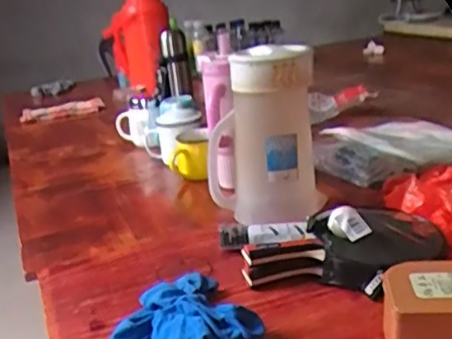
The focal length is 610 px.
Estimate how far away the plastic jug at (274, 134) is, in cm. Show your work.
Endpoints: (253, 46), (269, 222)
Physical size ≈ 26.8 cm
Size in pixels = √((269 − 253)² + (222 − 46)²) = 177 px
Distance from the camera = focal length × physical size / size in pixels = 610 × 26.8 / 177 = 92.4 cm
